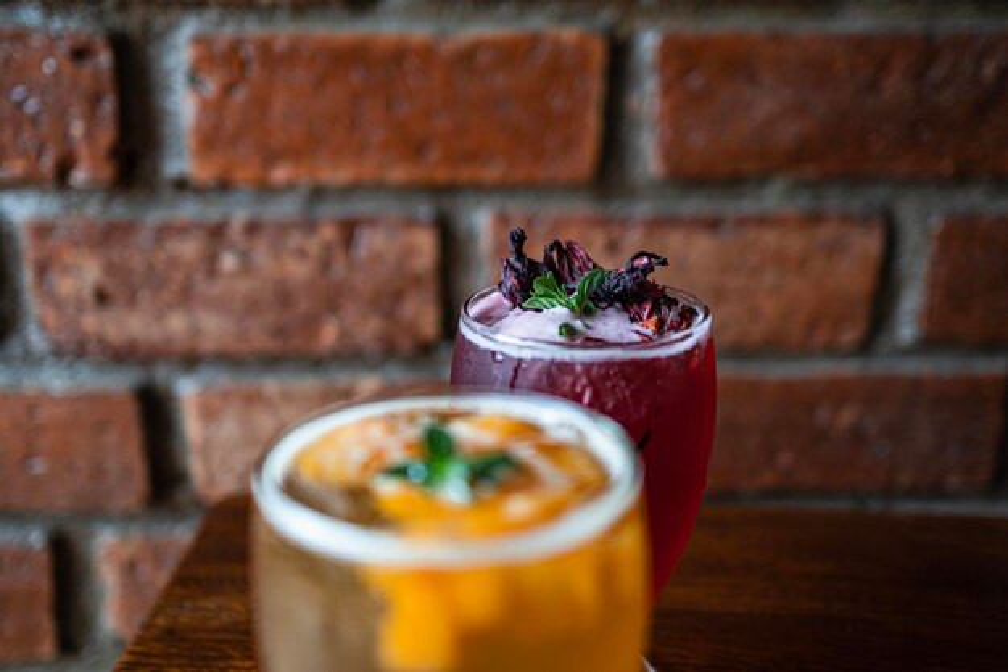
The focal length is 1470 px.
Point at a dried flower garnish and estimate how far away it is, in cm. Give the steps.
Position in the image: (590, 286)
Edges: (501, 265), (693, 311)
Size in the image = sqrt((693 - 501)**2 + (311 - 265)**2) = 197 px
Physical size ~ 6.2 cm
Depth = focal length * physical size / size in the image = 1470 * 6.2 / 197 = 46.3 cm
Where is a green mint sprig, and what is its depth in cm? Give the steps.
Position in the image: (453, 468)
Edges: (385, 469), (517, 468)
Size in the image = sqrt((517 - 385)**2 + (469 - 468)**2) = 132 px
Physical size ~ 3.1 cm
Depth = focal length * physical size / size in the image = 1470 * 3.1 / 132 = 34.5 cm
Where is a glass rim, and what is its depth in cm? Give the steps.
Position in the image: (454, 550)
Edges: (255, 498), (641, 472)
Size in the image = sqrt((641 - 255)**2 + (498 - 472)**2) = 387 px
Physical size ~ 9.0 cm
Depth = focal length * physical size / size in the image = 1470 * 9.0 / 387 = 34.2 cm
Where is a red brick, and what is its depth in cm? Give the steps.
Position in the image: (395, 107)
Edges: (192, 110), (601, 103)
Size in the image = sqrt((601 - 192)**2 + (110 - 103)**2) = 409 px
Physical size ~ 18.1 cm
Depth = focal length * physical size / size in the image = 1470 * 18.1 / 409 = 65.1 cm
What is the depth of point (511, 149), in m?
0.660
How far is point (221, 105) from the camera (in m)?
0.647
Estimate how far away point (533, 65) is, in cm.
64.5
